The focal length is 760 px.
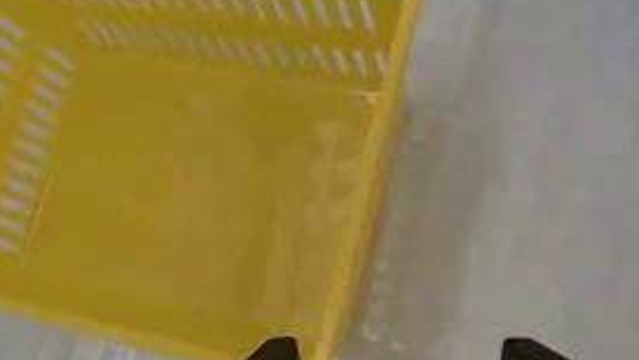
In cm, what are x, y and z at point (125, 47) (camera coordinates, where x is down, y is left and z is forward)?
(-4.8, 7.1, 28.1)

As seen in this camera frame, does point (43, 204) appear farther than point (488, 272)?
Yes

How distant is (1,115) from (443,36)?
15.5cm

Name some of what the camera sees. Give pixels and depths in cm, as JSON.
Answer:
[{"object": "yellow tray", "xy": [148, 146], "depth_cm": 27.6}]

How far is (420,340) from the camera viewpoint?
229 mm

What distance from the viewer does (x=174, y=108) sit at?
0.277m

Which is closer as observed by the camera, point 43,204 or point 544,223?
point 544,223

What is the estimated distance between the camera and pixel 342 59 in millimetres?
247

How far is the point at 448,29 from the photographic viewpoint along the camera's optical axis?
26.1cm

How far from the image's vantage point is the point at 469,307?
228 millimetres

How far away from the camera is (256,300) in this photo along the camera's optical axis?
0.245 m

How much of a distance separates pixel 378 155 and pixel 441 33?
0.085 meters

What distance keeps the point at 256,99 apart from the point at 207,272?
0.206ft

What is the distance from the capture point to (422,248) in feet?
0.781

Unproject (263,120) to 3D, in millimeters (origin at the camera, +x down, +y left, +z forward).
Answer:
(-20, 19, 266)

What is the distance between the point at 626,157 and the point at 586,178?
13mm

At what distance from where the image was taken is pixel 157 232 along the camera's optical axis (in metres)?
0.264
